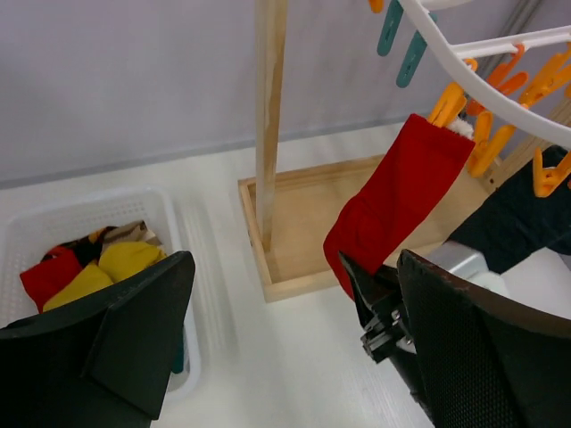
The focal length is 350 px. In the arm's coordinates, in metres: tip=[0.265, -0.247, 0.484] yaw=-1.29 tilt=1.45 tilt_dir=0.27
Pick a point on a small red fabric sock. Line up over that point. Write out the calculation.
Small red fabric sock: at (415, 174)
Spot straight below the gripper: (269, 392)
Error right in the image ≈ 0.107 m
Error up in the image ≈ 0.122 m
Image right, in the arm's axes = (cos(yaw), sin(yaw)) = (cos(-1.29), sin(-1.29)) = (0.277, -0.961)
Image up, in the arm's axes = (-sin(yaw), cos(yaw)) = (0.961, 0.277)
Move = error right × image right + error up × image up = 0.107 × (0.277, -0.961) + 0.122 × (0.961, 0.277) = (0.147, -0.069) m
New position = tip + move = (0.265, -0.247) + (0.147, -0.069) = (0.412, -0.316) m
Length of the move = √(0.147² + (-0.069)²) = 0.162 m
Lined up before the move (within 0.02 m)? 0.162 ≥ 0.02, so no
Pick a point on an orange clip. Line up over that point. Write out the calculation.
Orange clip: at (502, 70)
Spot straight below the gripper: (269, 392)
Error right in the image ≈ 0.194 m
Error up in the image ≈ 0.219 m
Image right, in the arm's axes = (cos(yaw), sin(yaw)) = (cos(-1.29), sin(-1.29)) = (0.277, -0.961)
Image up, in the arm's axes = (-sin(yaw), cos(yaw)) = (0.961, 0.277)
Move = error right × image right + error up × image up = 0.194 × (0.277, -0.961) + 0.219 × (0.961, 0.277) = (0.264, -0.126) m
New position = tip + move = (0.265, -0.247) + (0.264, -0.126) = (0.529, -0.373) m
Length of the move = √(0.264² + (-0.126)²) = 0.293 m
Lined up before the move (within 0.02 m)? 0.293 ≥ 0.02, so no
